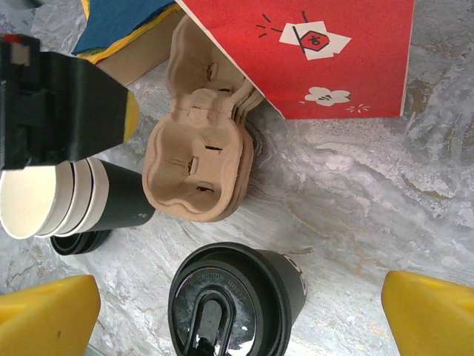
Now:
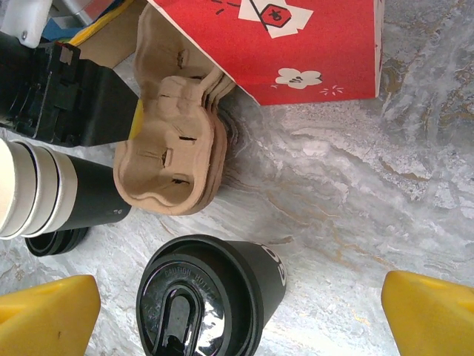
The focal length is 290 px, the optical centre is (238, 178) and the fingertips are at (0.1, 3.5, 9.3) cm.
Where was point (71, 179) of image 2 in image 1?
[103, 183]
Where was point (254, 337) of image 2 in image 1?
[283, 341]
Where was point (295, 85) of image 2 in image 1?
[323, 102]
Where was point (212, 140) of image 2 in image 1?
[240, 151]
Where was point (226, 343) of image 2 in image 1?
[257, 346]
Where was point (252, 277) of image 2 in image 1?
[282, 286]
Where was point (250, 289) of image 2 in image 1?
[280, 297]
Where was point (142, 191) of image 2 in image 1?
[169, 197]
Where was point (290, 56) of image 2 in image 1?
[323, 77]
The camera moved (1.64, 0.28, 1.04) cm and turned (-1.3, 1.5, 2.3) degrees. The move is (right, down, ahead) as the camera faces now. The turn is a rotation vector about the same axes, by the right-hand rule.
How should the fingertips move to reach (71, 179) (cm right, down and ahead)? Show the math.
In image 1: (103, 183)
Lens distortion: small
Corrected for the turn = (103, 183) rotated by (1.3, -1.5, -2.3) degrees = (94, 182)
Disparity in x = 94 - 71 = 23 px
Pixels from centre = 94 - 238 = -144 px
Depth = (focal length × move right - pixels from centre × move ahead) / disparity = (290 × 1.64 - (-144) × 1.04) / 23 = (475.6 - (-149.76)) / 23 = 625.36 / 23 = 27.2 cm
Right of the camera = (x - centre x) × depth / focal length = (71 - 238) × 27.2 / 290 = -15.7 cm
Down from the camera = (y - centre y) × depth / focal length = (179 - 178) × 27.2 / 290 = 0.1 cm
Offset = (right, down, depth) - fingertips = (-15.7, 0.1, 27.2) - (0.1, 3.5, 9.3) = (-15.8, -3.4, 17.9) cm
Would closing now pinch that exact spot? no
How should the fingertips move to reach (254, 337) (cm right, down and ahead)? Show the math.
In image 1: (283, 341)
Lens distortion: small
Corrected for the turn = (283, 341) rotated by (1.3, -1.5, -2.3) degrees = (281, 330)
Disparity in x = 281 - 254 = 27 px
Pixels from centre = 281 - 238 = 43 px
Depth = (focal length × move right - pixels from centre × move ahead) / disparity = (290 × 1.64 - 43 × 1.04) / 27 = (475.6 - 44.72) / 27 = 430.88 / 27 = 16.0 cm
Right of the camera = (x - centre x) × depth / focal length = (254 - 238) × 16.0 / 290 = 0.9 cm
Down from the camera = (y - centre y) × depth / focal length = (337 - 178) × 16.0 / 290 = 8.8 cm
Offset = (right, down, depth) - fingertips = (0.9, 8.8, 16.0) - (0.1, 3.5, 9.3) = (0.8, 5.3, 6.7) cm
Would closing now pinch that exact spot? no
